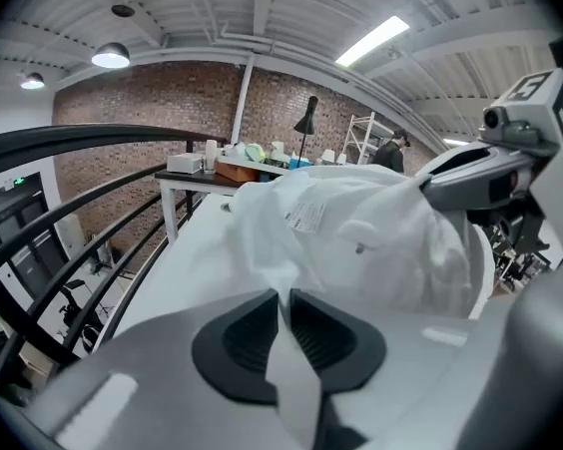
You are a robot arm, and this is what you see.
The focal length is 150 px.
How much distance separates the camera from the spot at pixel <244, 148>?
around 0.68 meters
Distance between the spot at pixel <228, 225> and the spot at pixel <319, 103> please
around 3.10 meters
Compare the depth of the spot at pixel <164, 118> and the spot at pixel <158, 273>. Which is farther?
the spot at pixel <164, 118>
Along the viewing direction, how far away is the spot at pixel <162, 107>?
around 1.83 meters
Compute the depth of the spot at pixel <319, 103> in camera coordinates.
around 2.28 meters
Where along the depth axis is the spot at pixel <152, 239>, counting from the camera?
around 2.19 meters
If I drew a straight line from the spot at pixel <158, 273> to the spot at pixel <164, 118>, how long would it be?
around 3.30 meters
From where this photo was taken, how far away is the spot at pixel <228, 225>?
around 0.33 meters
